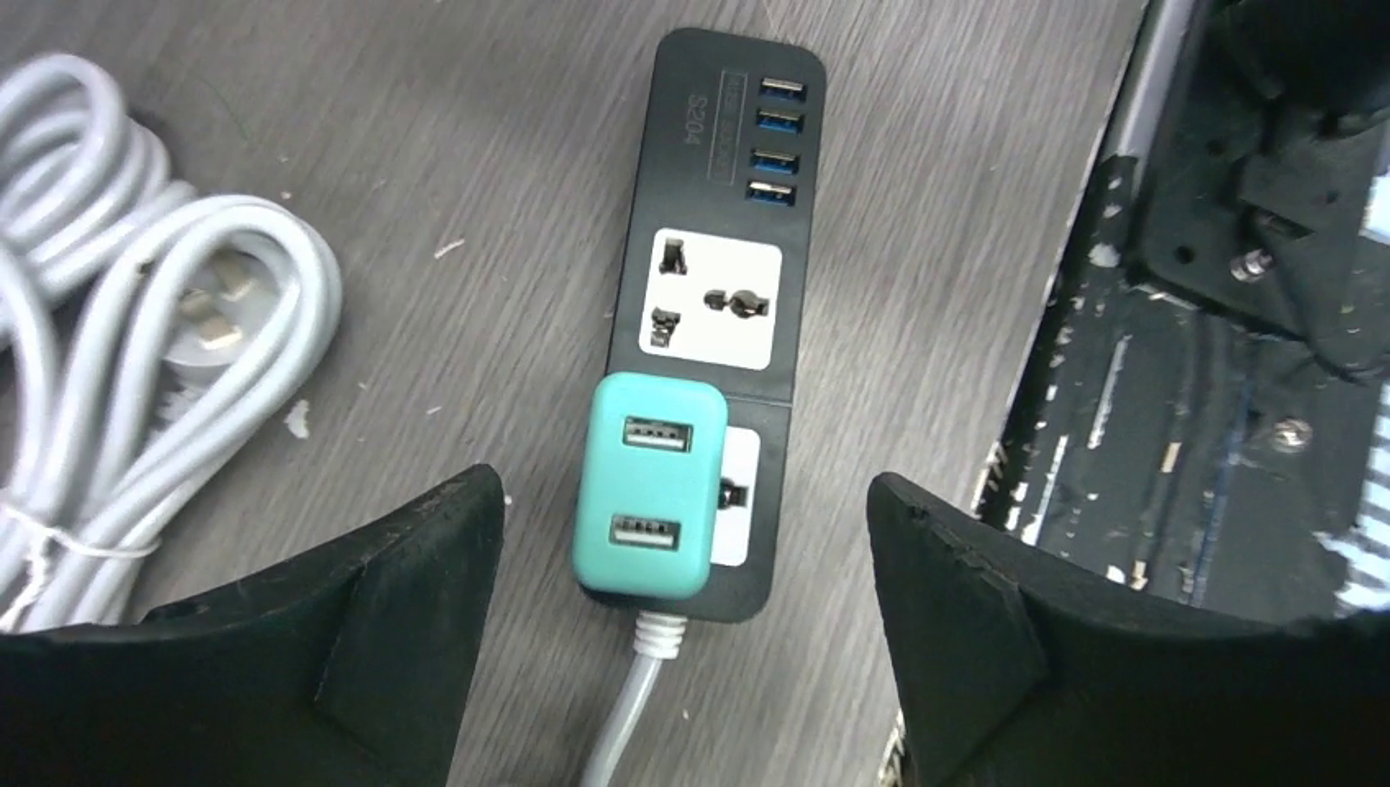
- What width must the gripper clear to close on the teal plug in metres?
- 0.025 m
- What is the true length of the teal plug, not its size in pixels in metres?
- 0.040 m
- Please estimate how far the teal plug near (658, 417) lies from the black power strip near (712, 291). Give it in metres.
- 0.062 m
